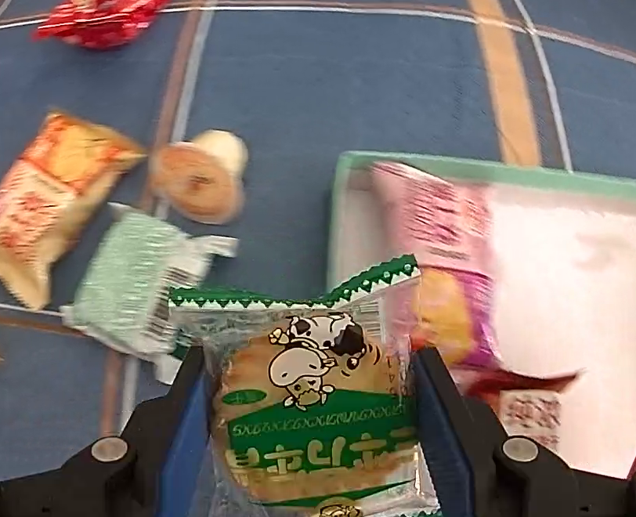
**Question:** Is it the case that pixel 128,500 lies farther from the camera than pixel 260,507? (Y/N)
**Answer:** N

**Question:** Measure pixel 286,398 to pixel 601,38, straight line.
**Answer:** around 378 millimetres

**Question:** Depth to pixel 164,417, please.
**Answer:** around 89 millimetres

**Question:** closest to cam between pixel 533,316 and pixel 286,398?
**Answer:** pixel 286,398

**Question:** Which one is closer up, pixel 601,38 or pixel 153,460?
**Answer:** pixel 153,460

